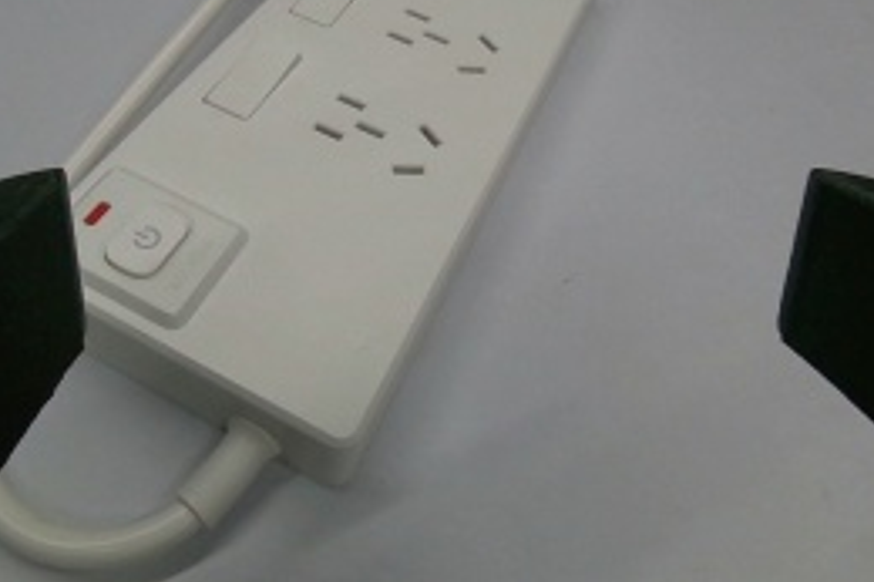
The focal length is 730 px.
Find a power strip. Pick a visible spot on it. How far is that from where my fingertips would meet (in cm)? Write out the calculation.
Where the fingertips would meet: at (448, 201), depth ≈ 11.2 cm
Power strip: at (280, 203), depth ≈ 17.5 cm
Ahead = object depth − fingertip depth = 17.5 − 11.2 = 6.3 cm
Right of the fingertips ≈ -3.4 cm
Down from the fingertips ≈ 0.1 cm
Straight-line distance = √(ahead² + right² + down²) = √(6.3² + (-3.4)² + 0.1²) = 7.2 cm
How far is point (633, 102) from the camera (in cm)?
24.3
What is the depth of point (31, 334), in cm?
7.9
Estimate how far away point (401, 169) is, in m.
0.185
